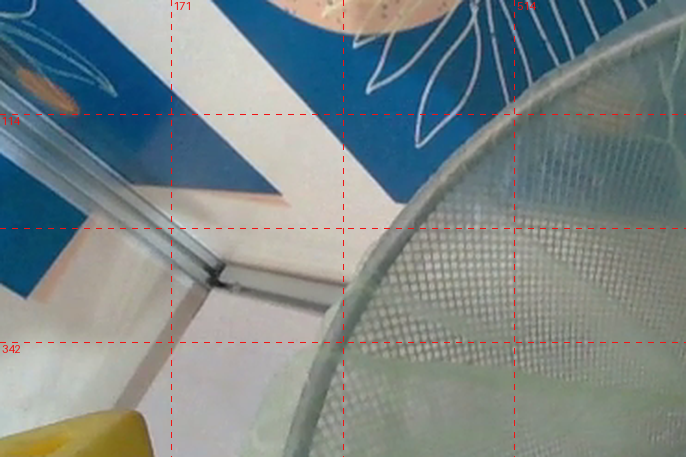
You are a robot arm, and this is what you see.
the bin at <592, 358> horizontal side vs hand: Right.
